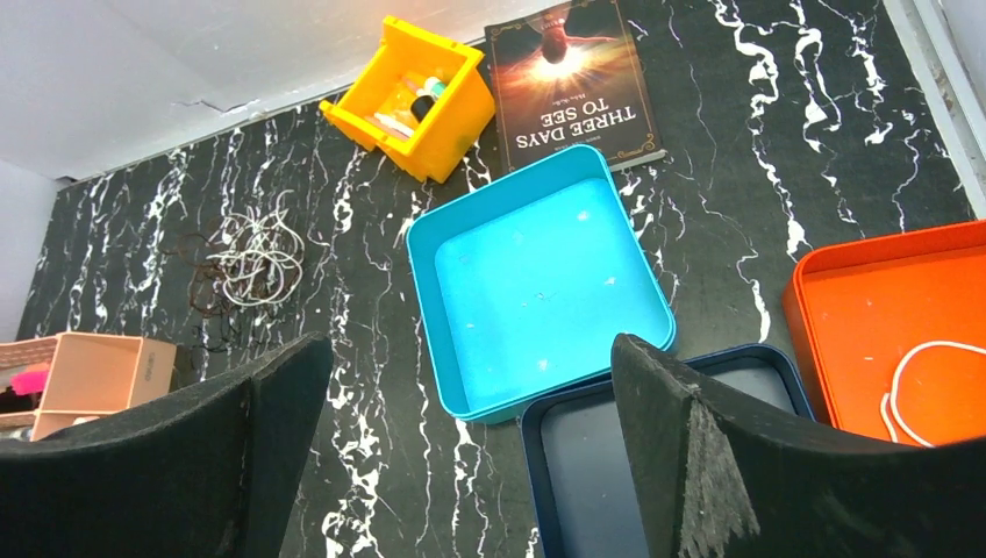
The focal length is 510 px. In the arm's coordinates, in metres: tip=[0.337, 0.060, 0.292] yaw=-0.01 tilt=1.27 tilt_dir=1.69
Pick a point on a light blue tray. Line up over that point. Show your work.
Light blue tray: pixel (535, 284)
Going straight down, the gripper lands at: (618, 427)
Offset right in the picture ≈ -0.060 m
Offset up in the picture ≈ 0.125 m
Picture right, in the arm's axes = (cos(yaw), sin(yaw)) = (cos(-0.01), sin(-0.01)) = (1.000, -0.010)
Picture up, in the arm's axes = (-sin(yaw), cos(yaw)) = (0.010, 1.000)
Move = offset right · picture right + offset up · picture up = -0.060 · (1.000, -0.010) + 0.125 · (0.010, 1.000) = (-0.059, 0.126) m
Target = tip + move = (0.337, 0.060) + (-0.059, 0.126) = (0.278, 0.186) m
Length of the move = √((-0.059)² + 0.126²) = 0.139 m
Lined up to begin with (within 0.02 m)? 0.139 ≥ 0.02, so no
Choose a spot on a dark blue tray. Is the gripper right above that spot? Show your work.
Dark blue tray: pixel (586, 510)
Going straight down, the gripper lands at: (618, 427)
Offset right in the picture ≈ -0.029 m
Offset up in the picture ≈ -0.059 m
Picture right, in the arm's axes = (cos(yaw), sin(yaw)) = (cos(-0.01), sin(-0.01)) = (1.000, -0.010)
Picture up, in the arm's axes = (-sin(yaw), cos(yaw)) = (0.010, 1.000)
Move = offset right · picture right + offset up · picture up = -0.029 · (1.000, -0.010) + (-0.059) · (0.010, 1.000) = (-0.030, -0.059) m
Target = tip + move = (0.337, 0.060) + (-0.030, -0.059) = (0.307, 0.001) m
Length of the move = √((-0.030)² + (-0.059)²) = 0.066 m
Lined up (within 0.02 m)? 0.066 ≥ 0.02, so no
